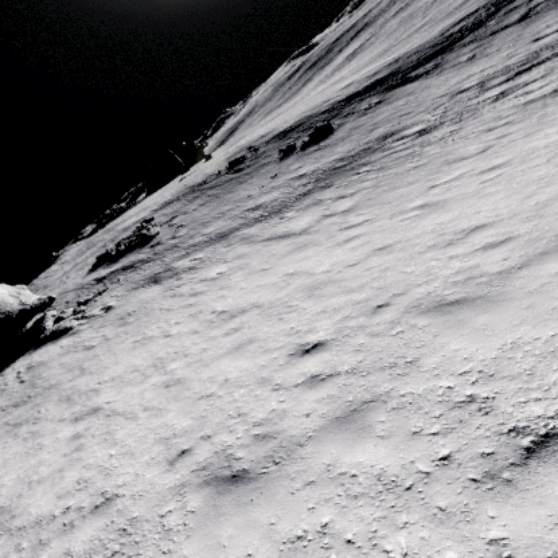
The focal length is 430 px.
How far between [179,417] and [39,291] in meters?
31.7

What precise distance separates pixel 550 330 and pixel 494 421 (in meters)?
1.58

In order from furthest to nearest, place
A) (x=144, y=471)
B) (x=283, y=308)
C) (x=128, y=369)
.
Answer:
(x=128, y=369) > (x=283, y=308) > (x=144, y=471)

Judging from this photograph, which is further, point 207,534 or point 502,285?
point 502,285

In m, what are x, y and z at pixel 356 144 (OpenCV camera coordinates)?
(4.46, -7.99, 25.54)

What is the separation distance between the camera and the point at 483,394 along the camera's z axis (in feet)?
16.8

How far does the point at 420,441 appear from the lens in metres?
4.92

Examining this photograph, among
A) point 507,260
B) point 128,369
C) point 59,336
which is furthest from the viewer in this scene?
point 59,336

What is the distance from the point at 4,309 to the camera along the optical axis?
19001 mm

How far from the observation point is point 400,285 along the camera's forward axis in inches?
340

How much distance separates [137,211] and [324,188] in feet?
95.8

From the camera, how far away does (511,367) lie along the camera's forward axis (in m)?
5.29

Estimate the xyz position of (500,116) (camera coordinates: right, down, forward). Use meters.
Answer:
(8.45, -6.37, 17.41)

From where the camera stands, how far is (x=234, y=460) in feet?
20.1

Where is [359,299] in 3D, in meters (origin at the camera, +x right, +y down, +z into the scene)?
(1.55, 0.36, 8.94)

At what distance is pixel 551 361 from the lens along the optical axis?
509 cm

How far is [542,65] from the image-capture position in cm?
2000

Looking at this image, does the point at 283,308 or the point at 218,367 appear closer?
the point at 218,367

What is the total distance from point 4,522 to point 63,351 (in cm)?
917

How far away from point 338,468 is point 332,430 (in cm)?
68

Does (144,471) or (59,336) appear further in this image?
(59,336)

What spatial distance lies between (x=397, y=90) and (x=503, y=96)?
1266 centimetres

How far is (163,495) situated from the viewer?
20.1ft
